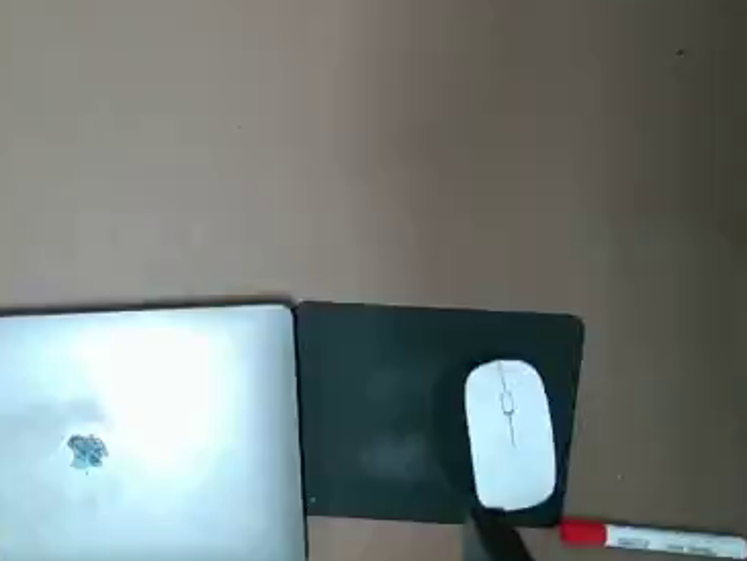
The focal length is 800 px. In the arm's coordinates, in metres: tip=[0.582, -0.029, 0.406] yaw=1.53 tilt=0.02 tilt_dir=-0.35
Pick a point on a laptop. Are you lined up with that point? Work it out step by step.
Laptop: at (125, 439)
Going straight down, the gripper lands at: (279, 244)
Gap right in the picture ≈ -0.112 m
Gap up in the picture ≈ -0.141 m
Picture right, in the arm's axes = (cos(yaw), sin(yaw)) = (cos(1.53), sin(1.53)) = (0.041, 0.999)
Picture up, in the arm's axes = (-sin(yaw), cos(yaw)) = (-0.999, 0.041)
Move = gap right × picture right + gap up × picture up = -0.112 × (0.041, 0.999) + (-0.141) × (-0.999, 0.041) = (0.136, -0.118) m
New position = tip + move = (0.582, -0.029) + (0.136, -0.118) = (0.718, -0.147) m
Distance to move = √(0.136² + (-0.118)²) = 0.180 m
Lined up (within 0.02 m)? 0.180 ≥ 0.02, so no
